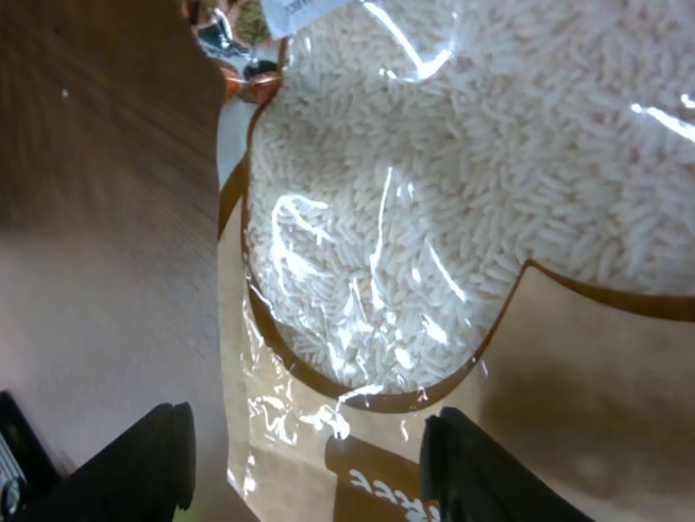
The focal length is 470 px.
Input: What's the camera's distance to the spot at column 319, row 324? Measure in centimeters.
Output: About 12.6 cm
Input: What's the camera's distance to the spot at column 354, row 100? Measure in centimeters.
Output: About 11.3 cm
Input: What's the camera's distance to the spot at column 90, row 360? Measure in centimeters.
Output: About 27.1 cm
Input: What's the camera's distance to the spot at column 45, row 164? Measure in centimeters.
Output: About 25.2 cm
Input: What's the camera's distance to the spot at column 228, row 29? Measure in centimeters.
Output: About 13.7 cm
